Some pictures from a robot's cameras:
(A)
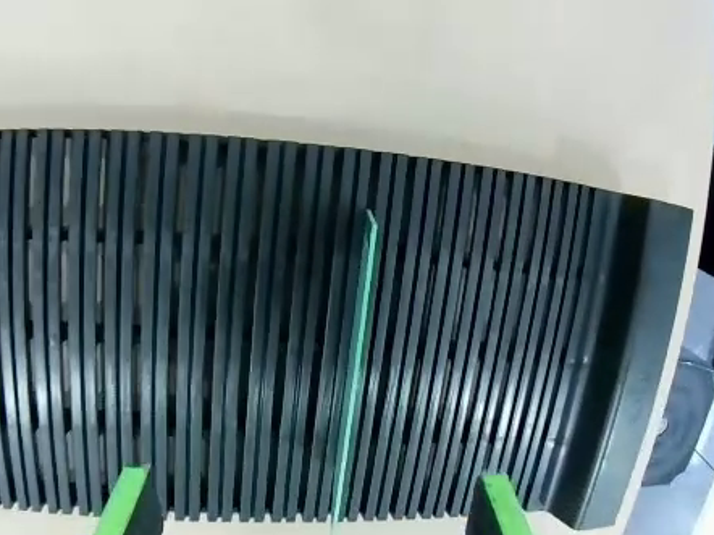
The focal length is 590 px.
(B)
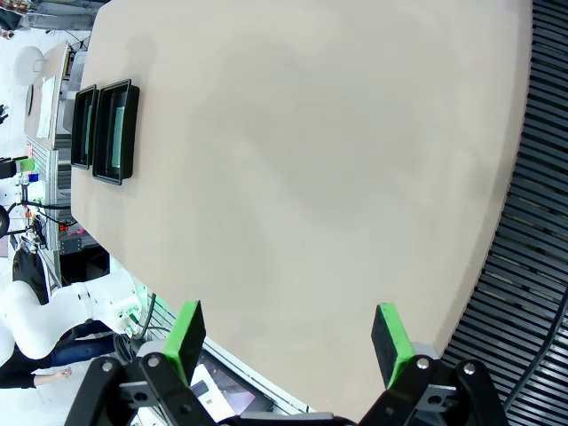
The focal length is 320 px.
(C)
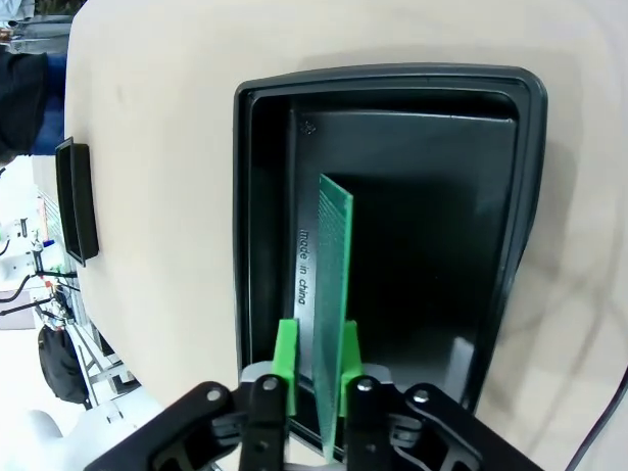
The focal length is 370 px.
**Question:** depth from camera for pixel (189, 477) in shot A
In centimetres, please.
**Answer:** 24.7

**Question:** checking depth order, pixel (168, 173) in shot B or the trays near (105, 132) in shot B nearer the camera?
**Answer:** pixel (168, 173) in shot B

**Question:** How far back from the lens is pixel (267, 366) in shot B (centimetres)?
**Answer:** 39.0

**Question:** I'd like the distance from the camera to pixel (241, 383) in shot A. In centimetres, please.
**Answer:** 24.9

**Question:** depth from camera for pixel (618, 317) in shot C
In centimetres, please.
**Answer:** 10.1

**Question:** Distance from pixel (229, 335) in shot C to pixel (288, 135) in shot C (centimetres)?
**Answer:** 16.4

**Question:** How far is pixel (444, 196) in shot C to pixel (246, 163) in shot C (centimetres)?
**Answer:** 9.5

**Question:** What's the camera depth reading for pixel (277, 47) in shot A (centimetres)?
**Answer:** 24.4

